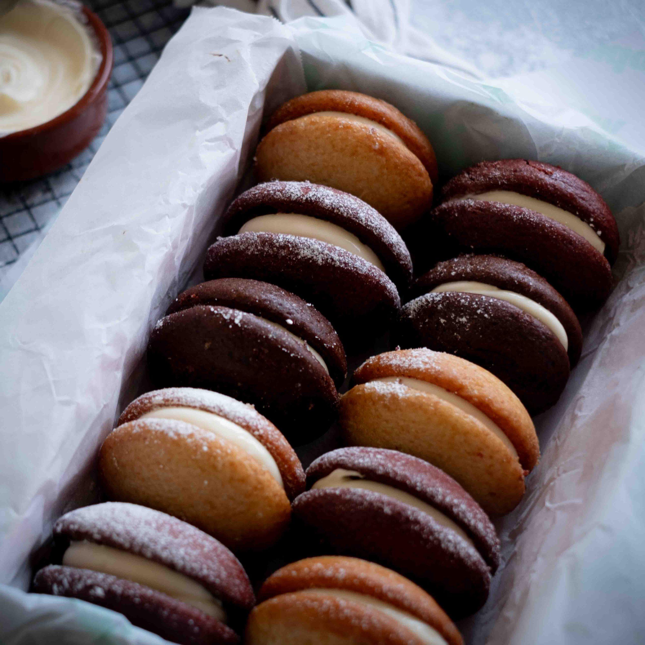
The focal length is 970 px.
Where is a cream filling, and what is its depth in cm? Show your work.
Position in the image: (142, 574)
Opposite edges: (69, 546), (225, 613)
Size in pixels = √((225 - 69)² + (613 - 546)²) = 170 px
Real size ≈ 5.3 cm
Depth = focal length · real size / size in pixels = 970 · 5.3 / 170 = 30.2 cm
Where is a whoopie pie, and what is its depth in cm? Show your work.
Position in the image: (316, 253)
Opposite edges: (225, 214), (405, 288)
Size in pixels = √((405 - 225)² + (288 - 214)²) = 195 px
Real size ≈ 7.6 cm
Depth = focal length · real size / size in pixels = 970 · 7.6 / 195 = 37.8 cm
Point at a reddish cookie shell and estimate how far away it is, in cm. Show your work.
Position in the image: (162, 546)
Opposite edges: (71, 511), (251, 587)
Size in pixels = √((251 - 71)² + (587 - 511)²) = 195 px
Real size ≈ 6.1 cm
Depth = focal length · real size / size in pixels = 970 · 6.1 / 195 = 30.3 cm
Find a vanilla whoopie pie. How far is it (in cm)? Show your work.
Position in the image: (203, 465)
Opposite edges: (114, 430), (292, 498)
Size in pixels = √((292 - 114)² + (498 - 430)²) = 191 px
Real size ≈ 6.4 cm
Depth = focal length · real size / size in pixels = 970 · 6.4 / 191 = 32.5 cm
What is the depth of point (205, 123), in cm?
40.7
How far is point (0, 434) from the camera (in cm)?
32.7
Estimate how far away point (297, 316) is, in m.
0.35
